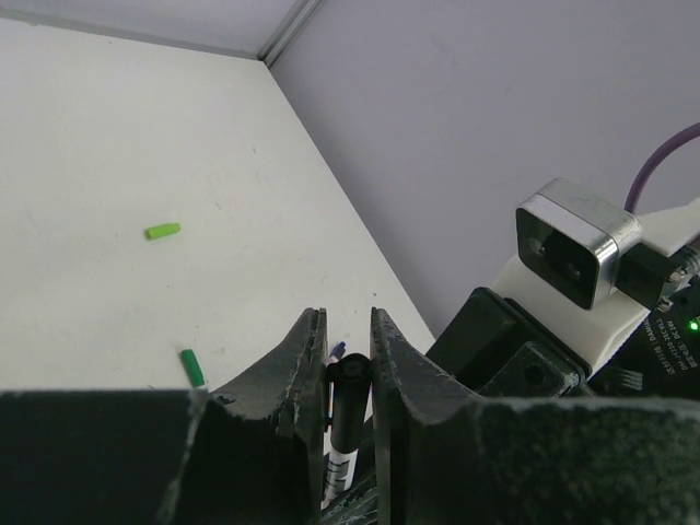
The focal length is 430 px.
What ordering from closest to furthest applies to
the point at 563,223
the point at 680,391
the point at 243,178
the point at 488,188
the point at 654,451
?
the point at 654,451
the point at 563,223
the point at 680,391
the point at 243,178
the point at 488,188

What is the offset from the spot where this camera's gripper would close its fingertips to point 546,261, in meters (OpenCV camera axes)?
(0.082, -0.020, 0.031)

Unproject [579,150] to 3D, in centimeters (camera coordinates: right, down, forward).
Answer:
(33.7, -17.2, 62.8)

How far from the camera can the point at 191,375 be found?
17.55 inches

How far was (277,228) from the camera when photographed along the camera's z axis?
646 mm

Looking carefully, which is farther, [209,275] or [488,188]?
[488,188]

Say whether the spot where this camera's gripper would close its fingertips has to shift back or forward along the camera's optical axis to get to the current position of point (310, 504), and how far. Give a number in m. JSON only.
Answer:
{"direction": "back", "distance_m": 0.059}

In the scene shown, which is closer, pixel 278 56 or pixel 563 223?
pixel 563 223

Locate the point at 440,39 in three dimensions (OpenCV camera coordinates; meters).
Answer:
(0.147, -0.373, 0.699)

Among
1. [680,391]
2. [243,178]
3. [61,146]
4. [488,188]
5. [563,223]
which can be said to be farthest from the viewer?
[488,188]

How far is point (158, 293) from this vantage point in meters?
0.47

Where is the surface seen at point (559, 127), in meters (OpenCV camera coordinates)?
(0.312, -0.208, 0.635)

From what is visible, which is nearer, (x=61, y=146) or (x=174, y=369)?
(x=174, y=369)

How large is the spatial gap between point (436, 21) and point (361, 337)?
525mm

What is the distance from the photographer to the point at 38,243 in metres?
0.41

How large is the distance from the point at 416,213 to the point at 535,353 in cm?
64.5

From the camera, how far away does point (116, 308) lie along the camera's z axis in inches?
16.95

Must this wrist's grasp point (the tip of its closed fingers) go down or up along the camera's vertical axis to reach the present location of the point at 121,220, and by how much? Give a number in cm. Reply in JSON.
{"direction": "up", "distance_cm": 7.0}

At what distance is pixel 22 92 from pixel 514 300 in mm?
557

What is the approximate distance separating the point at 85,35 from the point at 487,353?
66.5 centimetres

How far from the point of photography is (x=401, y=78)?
29.54 inches

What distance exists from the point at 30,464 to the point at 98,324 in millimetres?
444

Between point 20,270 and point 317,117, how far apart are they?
2.004 ft

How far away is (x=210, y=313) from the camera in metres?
0.50

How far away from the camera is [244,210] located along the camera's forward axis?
617 millimetres

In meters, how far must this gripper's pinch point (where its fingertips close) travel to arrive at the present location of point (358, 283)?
0.57

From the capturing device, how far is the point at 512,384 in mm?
171
